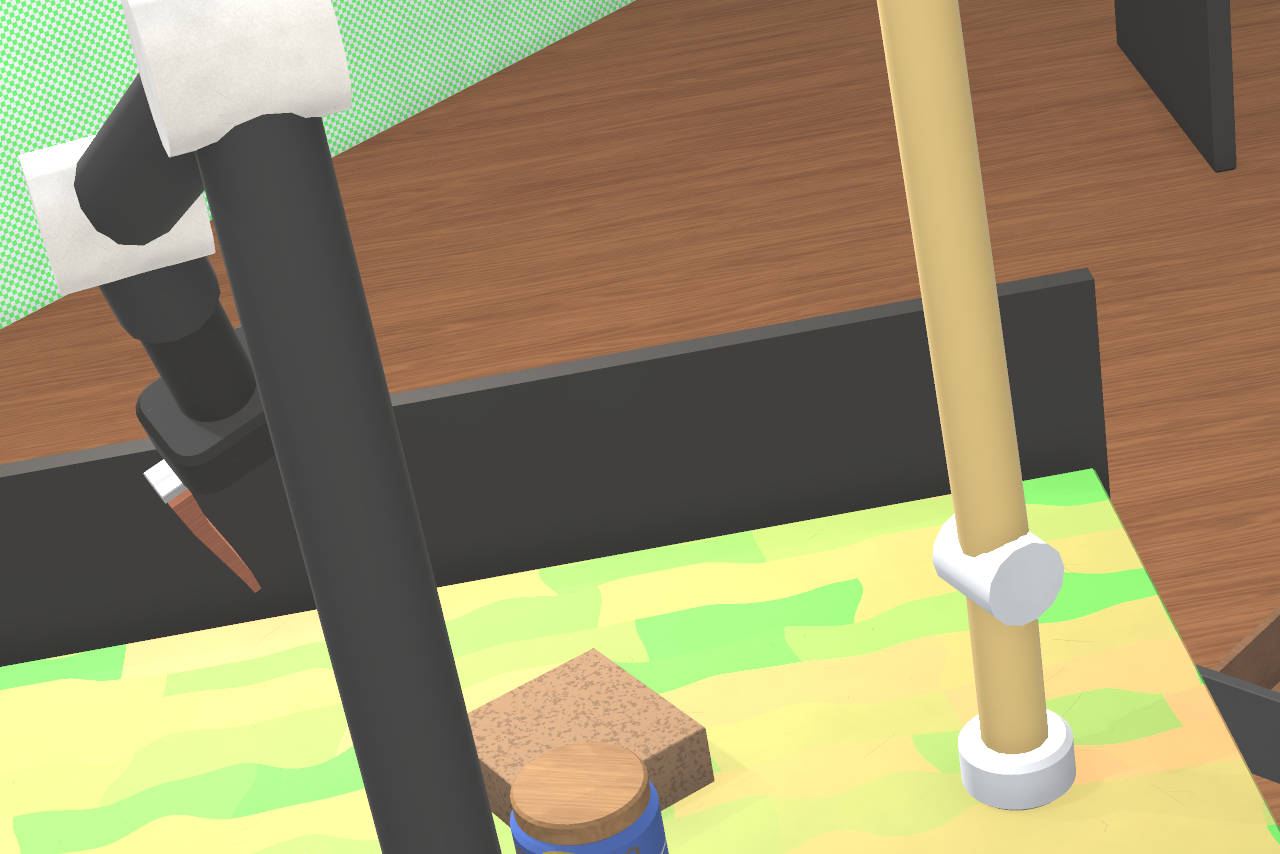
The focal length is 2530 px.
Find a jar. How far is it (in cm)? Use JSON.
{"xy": [586, 803], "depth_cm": 139.8}
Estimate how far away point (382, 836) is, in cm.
105.4
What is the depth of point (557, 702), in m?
1.663
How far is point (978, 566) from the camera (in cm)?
148.7
